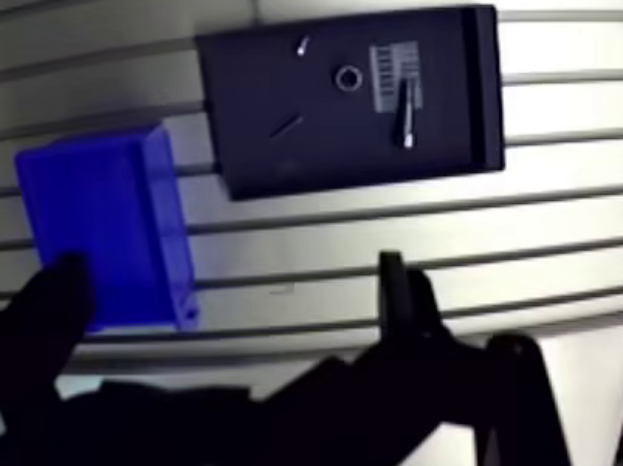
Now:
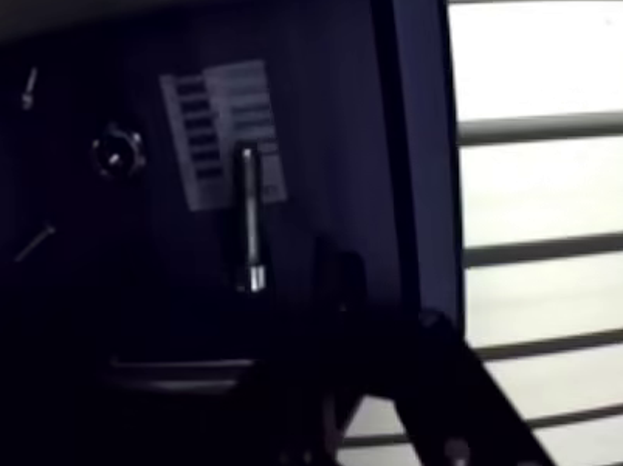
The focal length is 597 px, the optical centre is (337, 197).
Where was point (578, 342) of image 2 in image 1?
[560, 199]
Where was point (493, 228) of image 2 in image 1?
[514, 127]
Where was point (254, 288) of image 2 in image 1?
[407, 145]
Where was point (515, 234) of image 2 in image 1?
[524, 130]
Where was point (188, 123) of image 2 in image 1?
[380, 68]
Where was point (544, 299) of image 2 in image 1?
[540, 168]
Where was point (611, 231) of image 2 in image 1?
[570, 131]
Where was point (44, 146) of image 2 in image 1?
[302, 77]
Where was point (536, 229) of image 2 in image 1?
[534, 128]
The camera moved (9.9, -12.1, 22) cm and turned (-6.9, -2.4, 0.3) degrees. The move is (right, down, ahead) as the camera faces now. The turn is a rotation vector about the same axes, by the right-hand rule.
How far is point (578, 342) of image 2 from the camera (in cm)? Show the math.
Match in image 1: (560, 199)
Lens distortion: too large to triangulate
Estimated depth ≈ 24.5 cm
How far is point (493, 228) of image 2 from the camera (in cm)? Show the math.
Match in image 1: (514, 127)
Lens distortion: too large to triangulate
Estimated depth ≈ 21.6 cm
